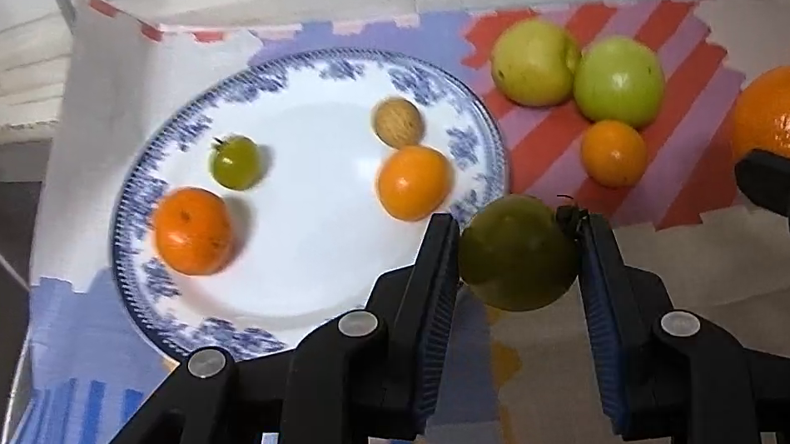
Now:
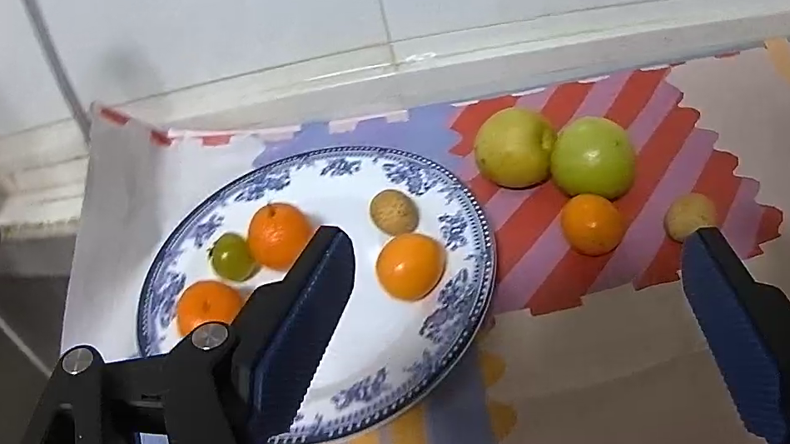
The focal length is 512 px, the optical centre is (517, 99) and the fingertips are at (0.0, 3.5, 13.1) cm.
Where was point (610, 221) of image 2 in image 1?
[635, 152]
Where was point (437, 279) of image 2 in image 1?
[442, 198]
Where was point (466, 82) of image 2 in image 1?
out of view
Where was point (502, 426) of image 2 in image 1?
[504, 371]
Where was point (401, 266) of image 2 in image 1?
[404, 181]
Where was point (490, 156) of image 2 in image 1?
[509, 69]
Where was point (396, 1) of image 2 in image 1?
out of view
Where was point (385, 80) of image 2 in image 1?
out of view
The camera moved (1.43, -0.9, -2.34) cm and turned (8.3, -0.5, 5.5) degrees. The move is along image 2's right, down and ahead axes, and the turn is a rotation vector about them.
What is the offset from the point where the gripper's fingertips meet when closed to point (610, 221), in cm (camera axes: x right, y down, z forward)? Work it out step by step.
Match in image 1: (635, 152)
Lens distortion: small
Corrected for the turn = (635, 152) rotated by (-8.3, 0.5, -5.5) degrees = (651, 216)
Shift in x = 651 - 610 = 41 px
Pixels from centre = 651 - 517 = 134 px
Depth = (focal length * move right - pixels from centre * move ahead) / shift = (512 * 1.43 - 134 * (-2.34)) / 41 = (732.16 - (-313.56)) / 41 = 1045.72 / 41 = 25.5 cm
Right of the camera: about 4.8 cm
Down from the camera: about 6.3 cm
From the fingertips = (right, down, depth) - fingertips = (4.8, 6.3, 25.5) - (0.0, 3.5, 13.1) = (4.8, 2.8, 12.4) cm
Would closing now pinch that exact spot? no
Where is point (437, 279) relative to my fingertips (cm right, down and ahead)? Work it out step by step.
Match in image 1: (442, 198)
Lens distortion: too large to triangulate
Depth: about 24.4 cm
Right of the camera: about -4.0 cm
Down from the camera: about 9.1 cm
From the fingertips = (right, down, depth) - fingertips = (-4.0, 9.1, 24.4) - (0.0, 3.5, 13.1) = (-4.0, 5.6, 11.3) cm
Would closing now pinch that exact spot? no
